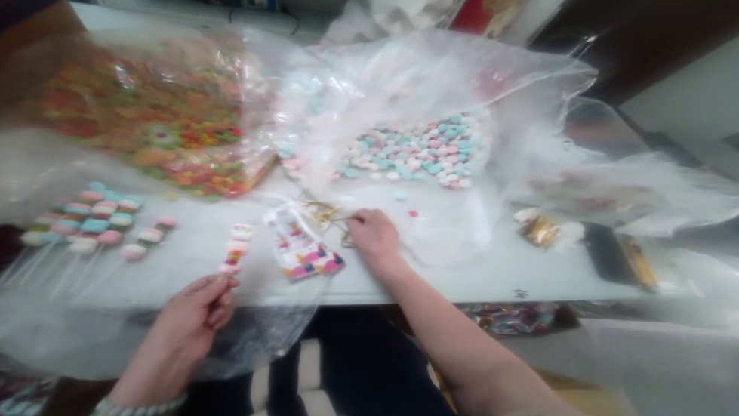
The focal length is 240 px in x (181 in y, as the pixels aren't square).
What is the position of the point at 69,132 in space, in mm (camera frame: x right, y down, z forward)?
(-534, -179, 339)

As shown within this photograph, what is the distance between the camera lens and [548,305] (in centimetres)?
79.8

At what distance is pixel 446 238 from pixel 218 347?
1.407ft

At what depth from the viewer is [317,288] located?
1.224 feet

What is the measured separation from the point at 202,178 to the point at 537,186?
686 mm

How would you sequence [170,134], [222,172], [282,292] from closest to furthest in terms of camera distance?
1. [282,292]
2. [222,172]
3. [170,134]

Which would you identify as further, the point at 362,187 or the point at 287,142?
the point at 362,187

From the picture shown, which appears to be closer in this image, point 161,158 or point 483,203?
point 161,158

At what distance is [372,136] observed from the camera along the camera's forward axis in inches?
21.60

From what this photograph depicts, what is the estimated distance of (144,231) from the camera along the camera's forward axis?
0.32 m

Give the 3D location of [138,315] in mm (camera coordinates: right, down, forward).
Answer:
(-278, 173, 255)

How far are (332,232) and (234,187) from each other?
213 mm

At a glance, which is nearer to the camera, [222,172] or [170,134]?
[222,172]

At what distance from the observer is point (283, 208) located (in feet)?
1.40

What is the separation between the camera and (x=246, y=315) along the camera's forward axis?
1.074 feet

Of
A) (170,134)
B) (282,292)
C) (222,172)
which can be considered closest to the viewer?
(282,292)

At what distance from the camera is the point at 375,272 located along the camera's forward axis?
0.38 meters

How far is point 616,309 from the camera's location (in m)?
0.87

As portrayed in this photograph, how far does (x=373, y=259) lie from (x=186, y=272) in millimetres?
276

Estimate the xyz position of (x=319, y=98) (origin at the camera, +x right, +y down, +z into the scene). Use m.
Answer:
(-0.102, -0.297, 0.469)

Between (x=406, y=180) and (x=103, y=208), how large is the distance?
22.04 inches

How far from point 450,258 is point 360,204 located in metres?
0.21

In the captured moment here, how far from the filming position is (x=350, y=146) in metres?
0.52
